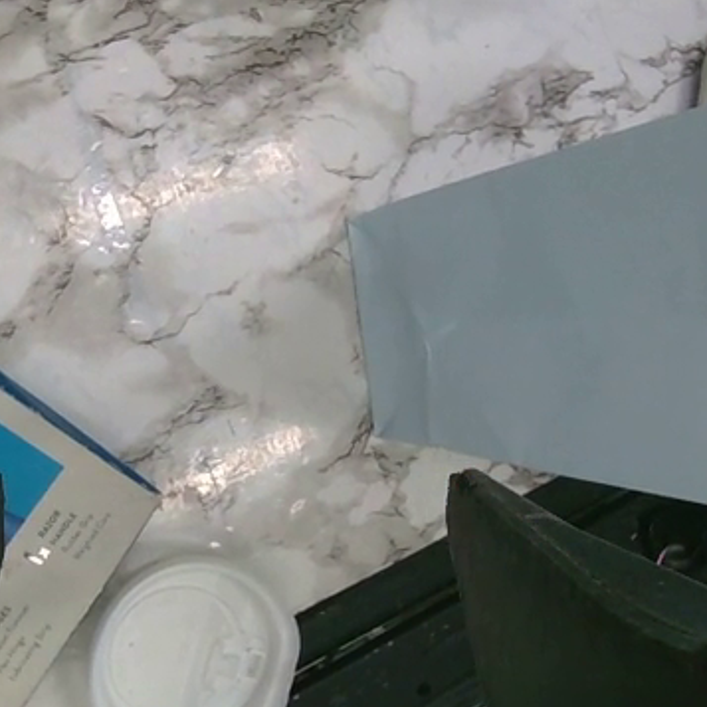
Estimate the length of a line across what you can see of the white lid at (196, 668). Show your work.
Physical size ≈ 8.9 cm
Endpoints: (92, 668), (294, 668)
Size in the image = 294 − 92 = 202 px
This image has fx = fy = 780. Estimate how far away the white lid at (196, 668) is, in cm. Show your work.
Distance = focal length × physical size ÷ size in the image = 780 × 8.9 ÷ 202 = 34.4 cm
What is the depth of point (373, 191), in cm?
38.7
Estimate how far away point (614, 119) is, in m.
0.448
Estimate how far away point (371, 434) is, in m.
0.391
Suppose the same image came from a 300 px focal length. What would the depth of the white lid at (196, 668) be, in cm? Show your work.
Distance = focal length × physical size ÷ size in the image = 300 × 8.9 ÷ 202 = 13.2 cm
